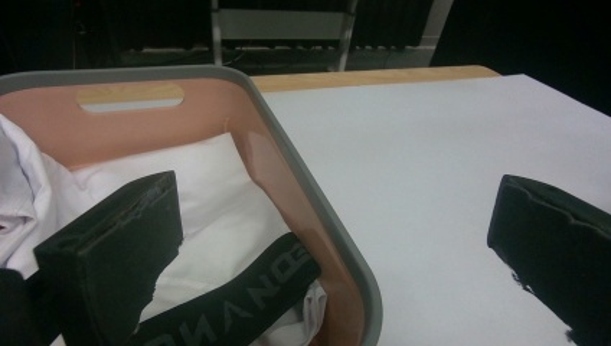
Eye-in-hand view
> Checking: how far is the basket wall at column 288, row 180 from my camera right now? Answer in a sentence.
The range from the camera to the basket wall at column 288, row 180 is 0.204 meters.
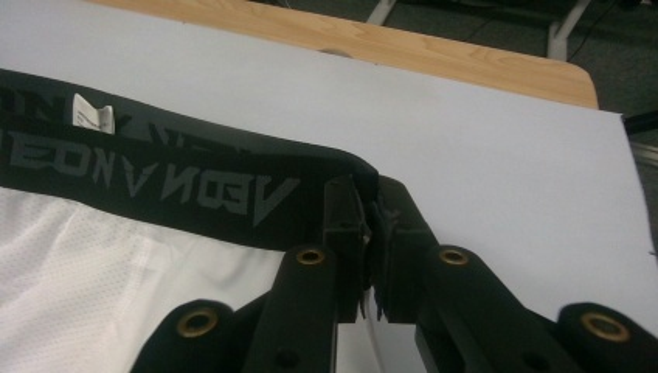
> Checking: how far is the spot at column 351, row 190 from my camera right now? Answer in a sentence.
The range from the camera to the spot at column 351, row 190 is 0.103 meters.
